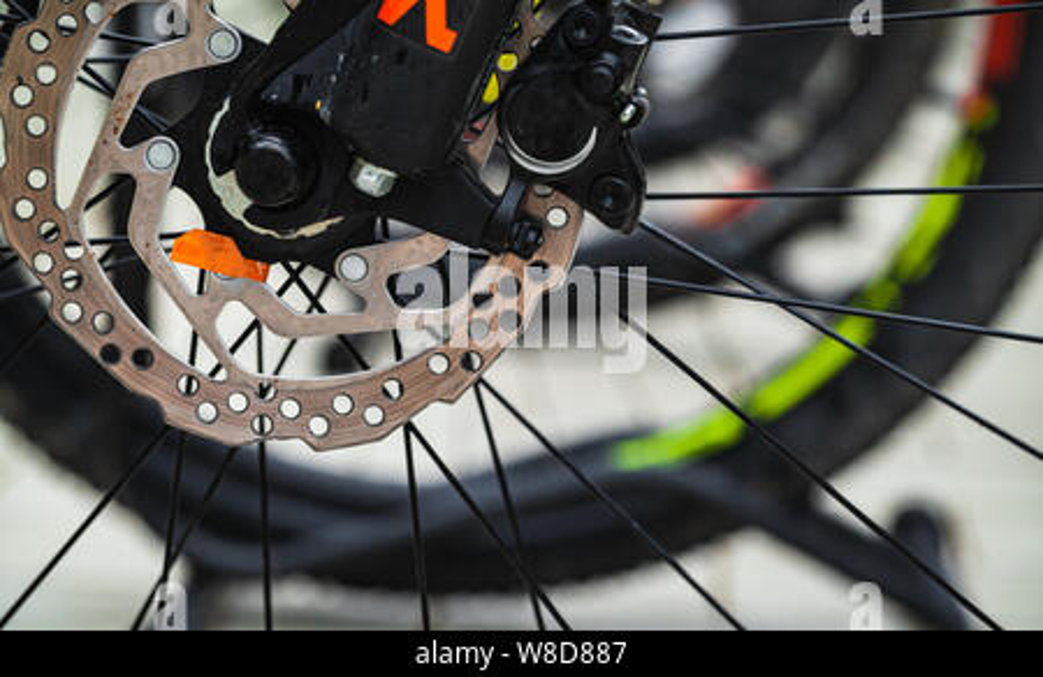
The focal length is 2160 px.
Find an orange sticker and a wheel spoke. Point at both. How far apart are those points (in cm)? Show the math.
Orange sticker: at (216, 256), depth ≈ 72.6 cm
Wheel spoke: at (810, 471), depth ≈ 77.9 cm
Gap in the image plane ≈ 22.0 cm
Depth gap = 77.9 - 72.6 = 5.3 cm
Straight-line distance = √(gap in the image plane² + depth gap²) = √(22.0² + 5.3²) = 22.6 cm
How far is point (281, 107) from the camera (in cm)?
71.0
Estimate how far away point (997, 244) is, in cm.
107.9
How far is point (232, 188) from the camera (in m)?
0.718
